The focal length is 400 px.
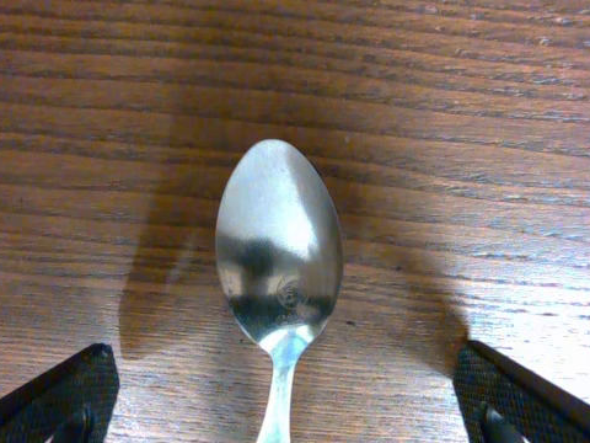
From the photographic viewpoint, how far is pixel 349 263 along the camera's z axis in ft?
0.298

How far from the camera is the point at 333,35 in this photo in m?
0.078

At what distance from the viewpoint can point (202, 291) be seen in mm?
95

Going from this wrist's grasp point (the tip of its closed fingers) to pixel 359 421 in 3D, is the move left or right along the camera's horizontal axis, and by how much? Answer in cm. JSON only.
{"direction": "right", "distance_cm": 1.9}

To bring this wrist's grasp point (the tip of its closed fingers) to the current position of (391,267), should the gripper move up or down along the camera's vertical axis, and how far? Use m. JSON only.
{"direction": "up", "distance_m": 0.024}

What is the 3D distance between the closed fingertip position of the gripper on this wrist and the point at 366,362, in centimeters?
2.0

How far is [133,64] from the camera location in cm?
8.1

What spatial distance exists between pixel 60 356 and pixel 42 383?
34 millimetres

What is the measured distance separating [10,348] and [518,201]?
12.9 cm

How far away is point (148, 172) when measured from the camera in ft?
0.285

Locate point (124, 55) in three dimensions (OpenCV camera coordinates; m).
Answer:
(-0.035, -0.034, 0.080)

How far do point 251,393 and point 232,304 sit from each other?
0.120ft

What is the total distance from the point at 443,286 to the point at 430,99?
41 mm

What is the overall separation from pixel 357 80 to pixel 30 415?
8.4cm

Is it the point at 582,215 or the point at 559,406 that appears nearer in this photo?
the point at 559,406

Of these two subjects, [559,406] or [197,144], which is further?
[197,144]

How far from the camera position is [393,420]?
10.3 cm

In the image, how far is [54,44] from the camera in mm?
80

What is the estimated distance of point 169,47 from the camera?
0.079m

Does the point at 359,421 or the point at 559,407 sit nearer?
the point at 559,407

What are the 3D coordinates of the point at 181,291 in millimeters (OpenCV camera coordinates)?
(-27, 17, 95)

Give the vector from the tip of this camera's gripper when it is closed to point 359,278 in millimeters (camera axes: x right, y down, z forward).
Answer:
(17, -21, -3)

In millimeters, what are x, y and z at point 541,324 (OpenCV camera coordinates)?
(58, 24, 94)

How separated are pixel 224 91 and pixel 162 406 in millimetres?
82

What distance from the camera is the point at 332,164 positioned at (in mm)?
85
